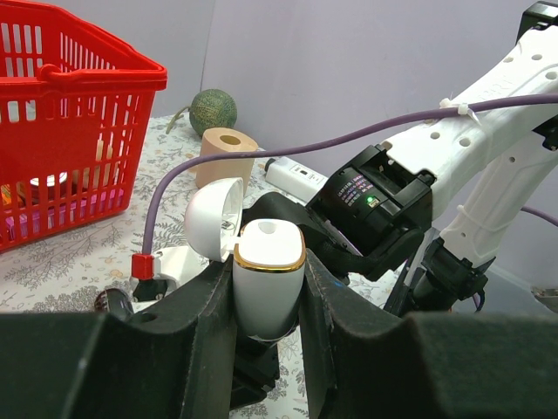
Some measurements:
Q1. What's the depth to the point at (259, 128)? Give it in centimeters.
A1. approx. 96 cm

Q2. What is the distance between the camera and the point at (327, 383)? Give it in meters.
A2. approx. 0.07 m

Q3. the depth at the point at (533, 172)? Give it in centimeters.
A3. approx. 37 cm

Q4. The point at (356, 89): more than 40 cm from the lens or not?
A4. yes

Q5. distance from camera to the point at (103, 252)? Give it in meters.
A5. approx. 0.49 m

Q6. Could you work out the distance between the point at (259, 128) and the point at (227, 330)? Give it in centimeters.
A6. approx. 90 cm

